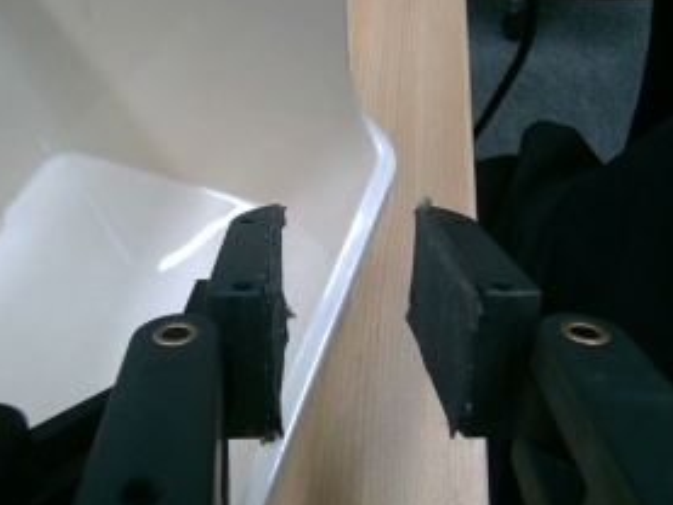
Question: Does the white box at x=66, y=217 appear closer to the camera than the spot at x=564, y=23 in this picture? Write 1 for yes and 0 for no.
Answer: 1

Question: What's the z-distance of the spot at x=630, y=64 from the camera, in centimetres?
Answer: 117 cm.

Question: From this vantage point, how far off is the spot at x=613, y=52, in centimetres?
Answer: 119 cm.

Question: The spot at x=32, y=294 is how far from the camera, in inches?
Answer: 8 in.

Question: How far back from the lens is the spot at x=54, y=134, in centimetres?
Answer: 22 cm.

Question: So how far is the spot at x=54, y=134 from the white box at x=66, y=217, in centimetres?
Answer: 4 cm.

